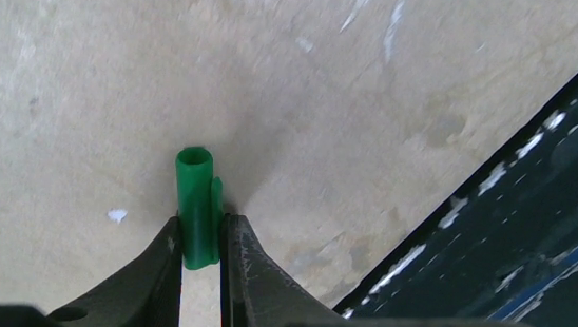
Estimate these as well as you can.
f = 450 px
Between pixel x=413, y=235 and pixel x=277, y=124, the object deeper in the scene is pixel x=413, y=235.
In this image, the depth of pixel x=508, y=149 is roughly 162 mm.
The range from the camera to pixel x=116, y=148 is 128 mm.
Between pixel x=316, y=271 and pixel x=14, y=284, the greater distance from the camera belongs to pixel x=316, y=271.
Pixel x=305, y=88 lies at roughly 132 mm from the camera.
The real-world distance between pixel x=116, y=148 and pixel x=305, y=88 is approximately 58 mm.
